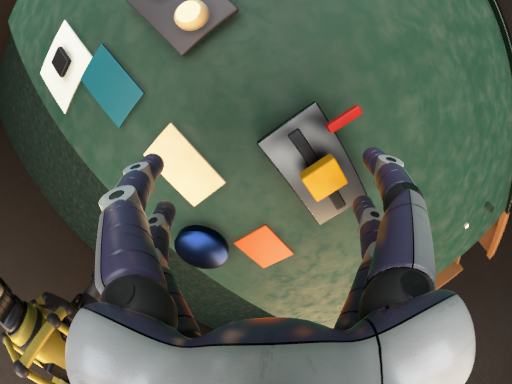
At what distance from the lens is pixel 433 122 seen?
0.773 feet

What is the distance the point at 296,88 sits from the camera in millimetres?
237

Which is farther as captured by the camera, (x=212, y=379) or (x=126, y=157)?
(x=126, y=157)

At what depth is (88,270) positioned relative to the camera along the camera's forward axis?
145.3 centimetres

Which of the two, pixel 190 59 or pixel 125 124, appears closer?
pixel 190 59

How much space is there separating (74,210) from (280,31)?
220.2 centimetres

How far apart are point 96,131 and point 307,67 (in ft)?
1.220

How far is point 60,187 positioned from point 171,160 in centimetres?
198.6

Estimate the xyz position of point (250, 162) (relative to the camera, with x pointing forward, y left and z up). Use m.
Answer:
(0.295, 0.008, 0.045)

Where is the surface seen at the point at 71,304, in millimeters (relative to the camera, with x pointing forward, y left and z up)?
(377, 636, -388)

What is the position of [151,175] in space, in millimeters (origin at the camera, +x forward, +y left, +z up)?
(160, 95, 15)

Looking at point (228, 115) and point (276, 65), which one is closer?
point (276, 65)

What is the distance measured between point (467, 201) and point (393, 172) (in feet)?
1.720

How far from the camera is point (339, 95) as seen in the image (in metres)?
0.237

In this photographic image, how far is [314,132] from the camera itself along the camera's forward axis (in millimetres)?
247

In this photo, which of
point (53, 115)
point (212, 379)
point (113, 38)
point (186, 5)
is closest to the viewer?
point (212, 379)

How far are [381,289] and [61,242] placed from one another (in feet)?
8.268

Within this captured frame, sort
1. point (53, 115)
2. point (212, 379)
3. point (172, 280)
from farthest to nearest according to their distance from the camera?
point (53, 115), point (172, 280), point (212, 379)

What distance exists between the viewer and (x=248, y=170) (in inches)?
11.88

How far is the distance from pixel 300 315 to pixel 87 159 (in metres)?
0.737

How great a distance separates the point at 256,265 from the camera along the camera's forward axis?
415mm

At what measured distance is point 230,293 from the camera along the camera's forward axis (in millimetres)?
1775

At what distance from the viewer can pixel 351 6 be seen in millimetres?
164
